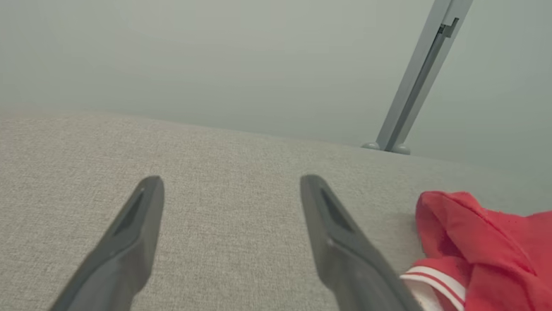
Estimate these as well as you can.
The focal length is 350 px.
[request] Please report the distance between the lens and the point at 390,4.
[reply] I'd estimate 628mm.
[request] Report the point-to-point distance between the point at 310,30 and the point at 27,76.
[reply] Roughly 553mm in a straight line.
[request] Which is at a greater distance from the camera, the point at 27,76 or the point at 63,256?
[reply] The point at 27,76, it's more distant.
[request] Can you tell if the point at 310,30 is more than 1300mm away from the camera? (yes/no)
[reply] No.
